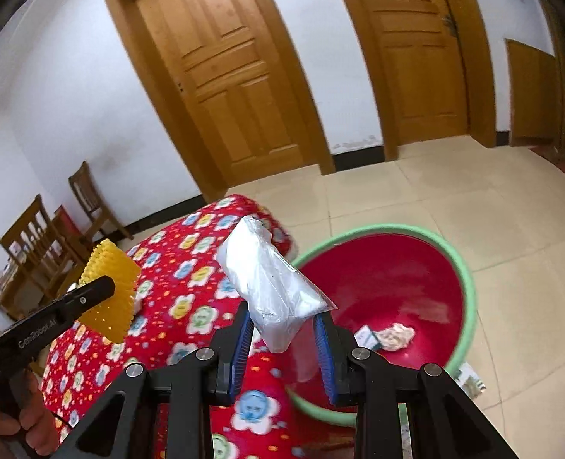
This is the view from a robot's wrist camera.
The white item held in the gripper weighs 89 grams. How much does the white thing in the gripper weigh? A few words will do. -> 89 grams
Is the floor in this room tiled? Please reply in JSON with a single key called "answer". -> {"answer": "yes"}
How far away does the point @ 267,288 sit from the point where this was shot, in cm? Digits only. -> 10.9
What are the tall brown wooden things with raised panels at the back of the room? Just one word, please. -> Doors
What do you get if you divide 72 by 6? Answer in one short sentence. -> 72 divided by 6 is 12.
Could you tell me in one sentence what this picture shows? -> A black gripper holds a crumpled white item in a tiled room, near a table with a floral cloth and a round tub with a few things inside.
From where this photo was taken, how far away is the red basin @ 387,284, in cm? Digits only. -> 33.9
